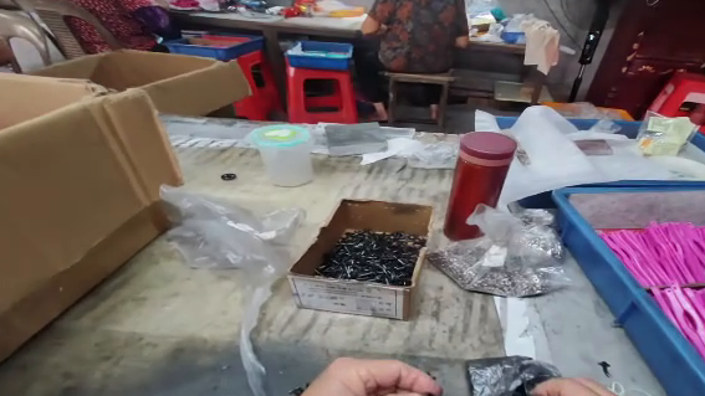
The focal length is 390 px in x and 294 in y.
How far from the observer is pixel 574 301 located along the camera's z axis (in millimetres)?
393

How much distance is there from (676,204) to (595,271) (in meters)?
0.214

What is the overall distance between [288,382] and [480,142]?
13.45 inches

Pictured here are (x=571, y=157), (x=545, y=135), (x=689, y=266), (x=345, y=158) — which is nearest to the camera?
(x=689, y=266)

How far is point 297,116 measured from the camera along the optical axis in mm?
2199

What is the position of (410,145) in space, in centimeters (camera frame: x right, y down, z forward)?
(11.2, -13.3, 73.5)

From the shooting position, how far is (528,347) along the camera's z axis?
1.131ft

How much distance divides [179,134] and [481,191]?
64.5 centimetres

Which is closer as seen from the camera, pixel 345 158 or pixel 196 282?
pixel 196 282

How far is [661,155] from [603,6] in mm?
1818

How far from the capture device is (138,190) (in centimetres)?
44.6

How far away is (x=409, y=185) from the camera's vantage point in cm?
63.4

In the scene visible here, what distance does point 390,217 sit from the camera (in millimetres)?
501

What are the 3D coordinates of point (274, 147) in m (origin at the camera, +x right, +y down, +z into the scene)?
(-0.104, -0.095, 0.580)

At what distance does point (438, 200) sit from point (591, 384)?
0.386 m

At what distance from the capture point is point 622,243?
0.394 m

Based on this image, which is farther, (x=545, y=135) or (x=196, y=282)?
(x=545, y=135)

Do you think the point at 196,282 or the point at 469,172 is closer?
the point at 469,172

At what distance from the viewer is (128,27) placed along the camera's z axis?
84.39 inches

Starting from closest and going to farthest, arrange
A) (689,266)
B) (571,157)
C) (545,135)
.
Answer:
1. (689,266)
2. (571,157)
3. (545,135)

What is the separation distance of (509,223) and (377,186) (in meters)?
0.303

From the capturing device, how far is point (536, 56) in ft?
6.355

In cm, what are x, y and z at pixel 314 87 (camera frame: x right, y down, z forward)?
(-22.8, -94.9, 261.7)
